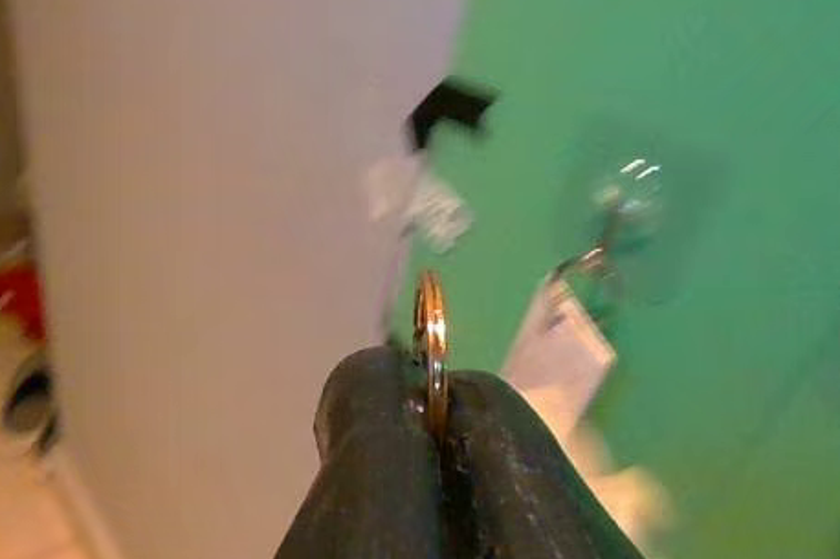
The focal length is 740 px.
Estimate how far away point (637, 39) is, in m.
0.196
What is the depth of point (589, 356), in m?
0.225
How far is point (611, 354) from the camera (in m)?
0.219
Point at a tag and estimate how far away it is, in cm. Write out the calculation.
Location: (562, 358)
Edges: (519, 331), (600, 384)
Size in the image = sqrt((600 - 519)^2 + (384 - 331)^2) = 97 px
True size: about 3.2 cm
Depth = focal length * true size / size in the image = 740 * 3.2 / 97 = 24.4 cm
